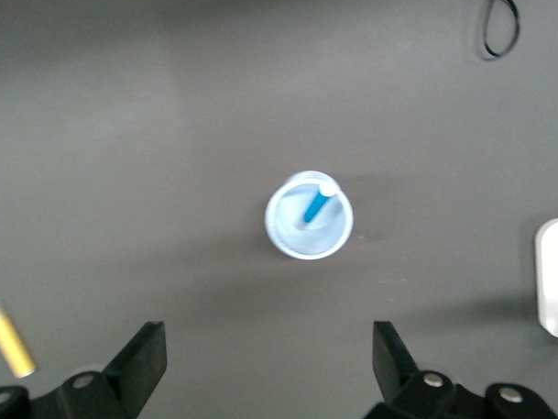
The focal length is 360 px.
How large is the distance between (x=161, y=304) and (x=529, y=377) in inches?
21.65

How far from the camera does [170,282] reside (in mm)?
518

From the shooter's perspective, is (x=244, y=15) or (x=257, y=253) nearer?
(x=244, y=15)

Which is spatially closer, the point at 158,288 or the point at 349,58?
the point at 349,58

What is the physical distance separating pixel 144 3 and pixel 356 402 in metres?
0.630

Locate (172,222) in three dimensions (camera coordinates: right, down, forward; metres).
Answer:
(-0.148, 0.018, 0.497)

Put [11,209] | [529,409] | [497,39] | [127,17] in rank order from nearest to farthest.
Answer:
1. [529,409]
2. [497,39]
3. [127,17]
4. [11,209]

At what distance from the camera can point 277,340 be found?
52.6 centimetres

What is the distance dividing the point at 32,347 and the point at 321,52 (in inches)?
24.26

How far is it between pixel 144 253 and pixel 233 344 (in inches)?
7.40

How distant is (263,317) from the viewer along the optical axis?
51.9cm

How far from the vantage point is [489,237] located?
0.466 meters

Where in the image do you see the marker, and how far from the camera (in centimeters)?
[315, 206], 37.6 centimeters

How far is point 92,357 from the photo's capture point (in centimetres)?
55.8

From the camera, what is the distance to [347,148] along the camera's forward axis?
45.6 cm

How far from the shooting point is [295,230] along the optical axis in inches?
18.15

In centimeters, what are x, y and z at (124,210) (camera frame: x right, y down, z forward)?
(-21.7, 0.1, 49.9)

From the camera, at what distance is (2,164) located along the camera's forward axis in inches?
19.61
